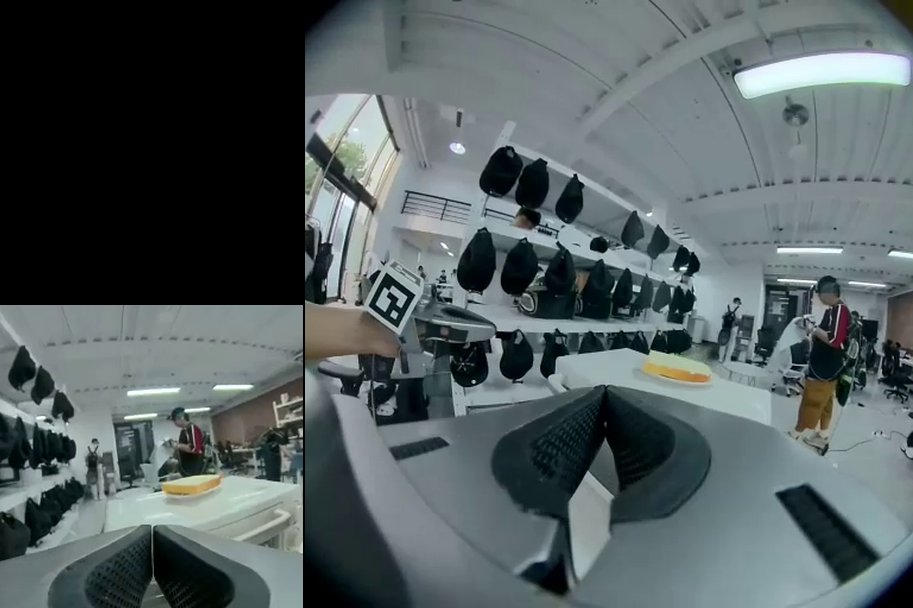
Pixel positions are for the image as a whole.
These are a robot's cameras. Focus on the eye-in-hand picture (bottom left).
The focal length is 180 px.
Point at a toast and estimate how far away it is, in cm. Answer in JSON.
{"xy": [191, 485], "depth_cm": 39.4}
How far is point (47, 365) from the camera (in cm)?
283.6
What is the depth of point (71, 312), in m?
1.955
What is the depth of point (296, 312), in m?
2.073
